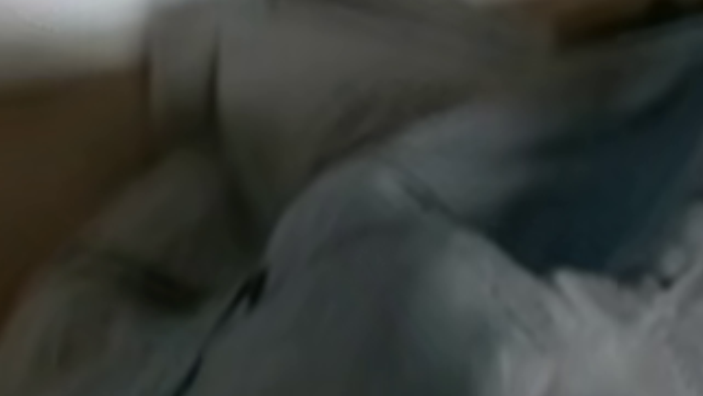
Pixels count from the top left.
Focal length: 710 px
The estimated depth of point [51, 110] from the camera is 57.9 cm.
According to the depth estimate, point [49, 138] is 56.9 cm from the camera.
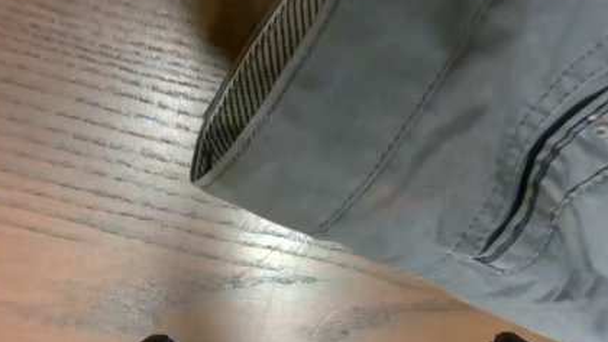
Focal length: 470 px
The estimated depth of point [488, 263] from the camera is 18.3 cm.
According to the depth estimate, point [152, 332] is 20.1 cm from the camera.
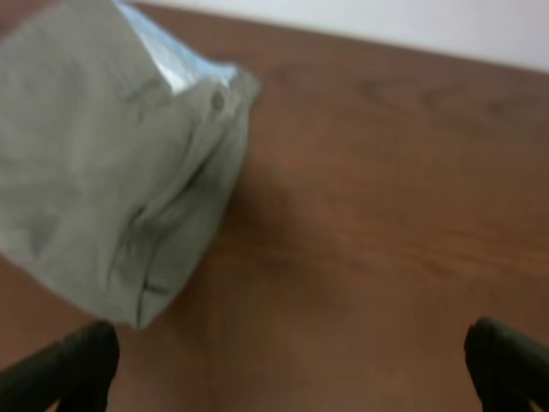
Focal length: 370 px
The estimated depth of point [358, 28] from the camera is 51.8 cm.
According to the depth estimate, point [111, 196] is 29.6 cm from the camera.
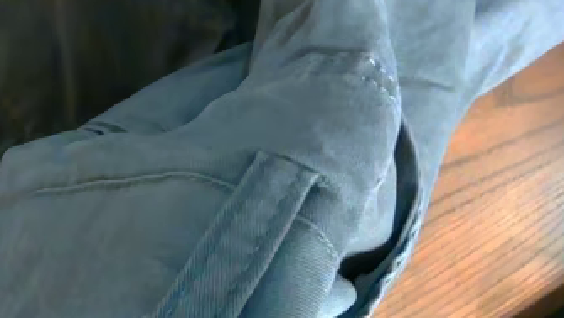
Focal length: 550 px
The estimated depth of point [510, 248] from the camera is 43.7 cm.
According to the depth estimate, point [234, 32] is 33.6 cm from the camera.
